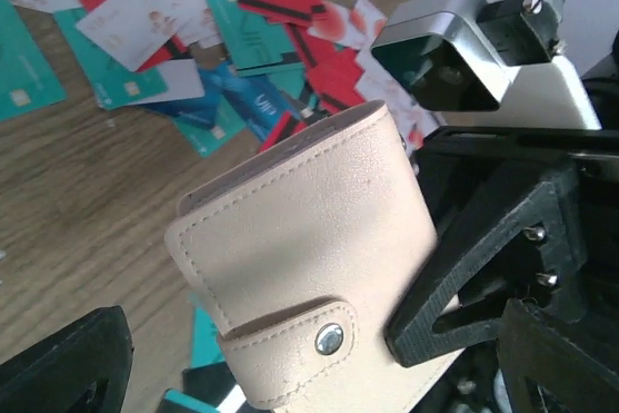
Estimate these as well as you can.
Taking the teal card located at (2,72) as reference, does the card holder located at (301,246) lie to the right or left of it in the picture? Right.
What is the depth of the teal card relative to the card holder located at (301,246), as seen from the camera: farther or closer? Farther.
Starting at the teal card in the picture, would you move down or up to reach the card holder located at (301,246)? Down.
